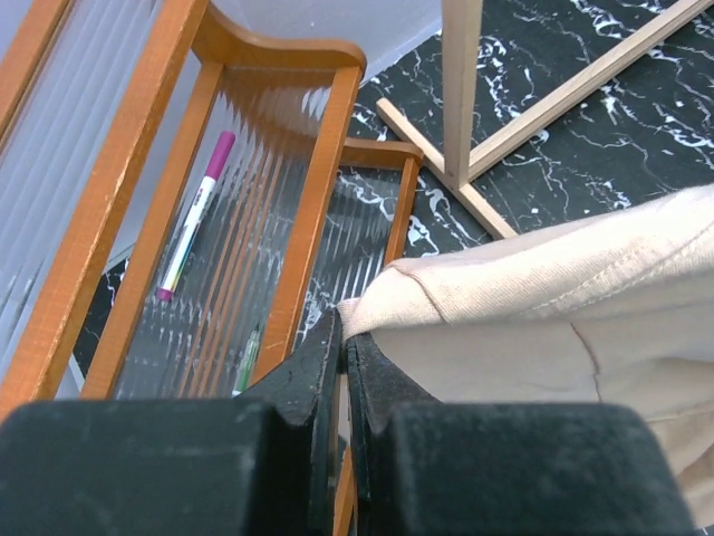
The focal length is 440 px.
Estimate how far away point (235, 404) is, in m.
0.03
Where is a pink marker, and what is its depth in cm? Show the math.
Location: (164, 293)
Endpoints: (162, 300), (229, 132)
Apparent size = sqrt((229 - 162)**2 + (300 - 132)**2) = 181 px
Actual size ~ 14.2 cm
Distance from the camera = focal length * actual size / apparent size = 440 * 14.2 / 181 = 34.5 cm
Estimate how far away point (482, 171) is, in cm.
46.0
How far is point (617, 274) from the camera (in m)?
0.12
